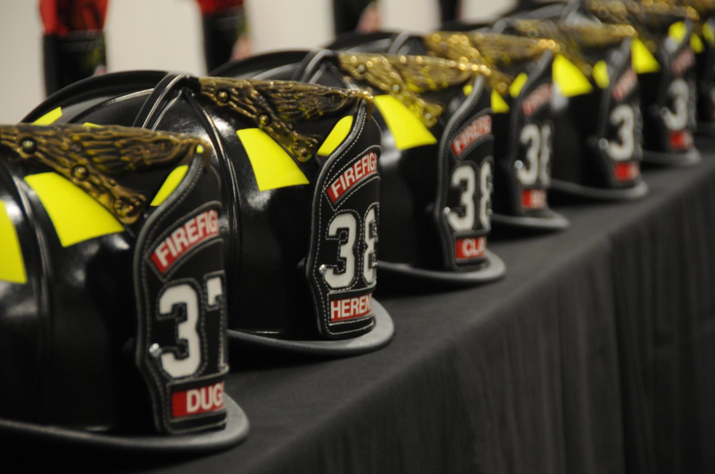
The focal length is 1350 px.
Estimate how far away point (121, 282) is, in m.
0.845
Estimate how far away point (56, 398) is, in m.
0.831
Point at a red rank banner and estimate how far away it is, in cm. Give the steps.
Location: (186, 239)
Edge pixels: (153, 263), (218, 213)
Size in the image = √((218 - 153)² + (263 - 213)²) = 82 px
True size ≈ 5.2 cm
Depth = focal length · true size / size in the image = 1350 · 5.2 / 82 = 85.6 cm
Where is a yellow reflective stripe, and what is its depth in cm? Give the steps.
Location: (72, 209)
Edge pixels: (28, 175), (106, 234)
Size in the image = √((106 - 28)² + (234 - 175)²) = 98 px
True size ≈ 6.0 cm
Depth = focal length · true size / size in the image = 1350 · 6.0 / 98 = 82.7 cm
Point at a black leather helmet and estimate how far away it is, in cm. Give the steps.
Location: (272, 197)
Edge pixels: (160, 71), (389, 340)
Size in the image = √((389 - 160)² + (340 - 71)²) = 353 px
True size ≈ 26.3 cm
Depth = focal length · true size / size in the image = 1350 · 26.3 / 353 = 100.6 cm
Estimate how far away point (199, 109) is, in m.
0.987
